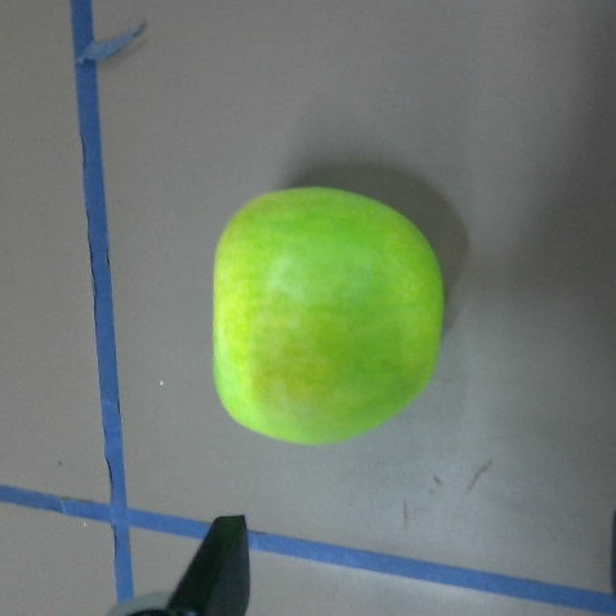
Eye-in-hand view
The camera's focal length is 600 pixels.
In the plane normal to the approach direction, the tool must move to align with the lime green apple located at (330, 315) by 3 cm to the left and 6 cm up.
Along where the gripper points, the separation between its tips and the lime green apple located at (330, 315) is 1 cm.
